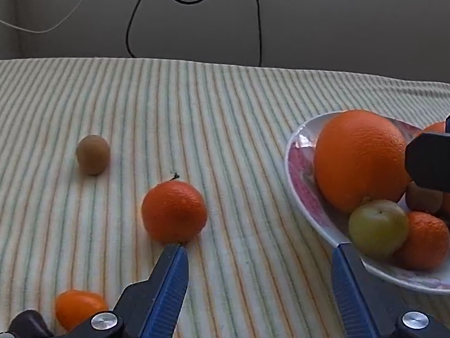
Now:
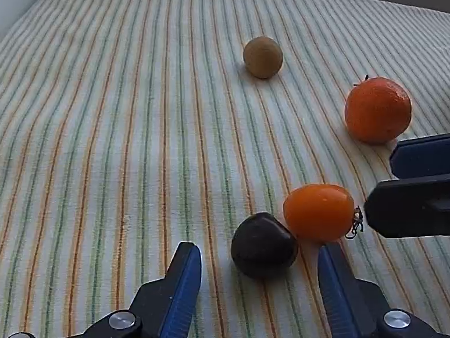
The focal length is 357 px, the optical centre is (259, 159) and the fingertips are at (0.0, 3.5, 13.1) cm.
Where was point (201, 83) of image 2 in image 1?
[36, 182]
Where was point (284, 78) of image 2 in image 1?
[111, 174]
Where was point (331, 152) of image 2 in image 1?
[122, 253]
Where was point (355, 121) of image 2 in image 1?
[148, 222]
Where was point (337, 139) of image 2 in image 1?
[136, 238]
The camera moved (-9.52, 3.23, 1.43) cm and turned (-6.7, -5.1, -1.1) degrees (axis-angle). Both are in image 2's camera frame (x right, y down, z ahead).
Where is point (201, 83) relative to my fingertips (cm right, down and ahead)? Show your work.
In image 1: (36, 182)
Lens distortion: too large to triangulate
Estimated depth ~ 20.2 cm
Right of the camera ~ -3.4 cm
Down from the camera ~ -4.4 cm
Offset = (right, down, depth) - fingertips = (-3.4, -4.4, 20.2) - (0.0, 3.5, 13.1) = (-3.4, -7.9, 7.1) cm
Between the fingers? no
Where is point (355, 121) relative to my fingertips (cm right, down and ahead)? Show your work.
In image 1: (148, 222)
Lens distortion: small
Corrected for the turn = (148, 222) rotated by (6.7, 5.1, 1.1) degrees = (182, 177)
Disparity in x = 182 - 355 = -173 px
Pixels from centre = 182 - 259 = -77 px
Depth = (focal length * move right - pixels from centre * move ahead) / disparity = (357 * (-9.52) - (-77) * 1.43) / (-173) = (-3398.64 - (-110.11)) / (-173) = -3288.53 / (-173) = 19.0 cm
Right of the camera ~ 5.3 cm
Down from the camera ~ -2.1 cm
Offset = (right, down, depth) - fingertips = (5.3, -2.1, 19.0) - (0.0, 3.5, 13.1) = (5.3, -5.6, 5.9) cm
Between the fingers? no
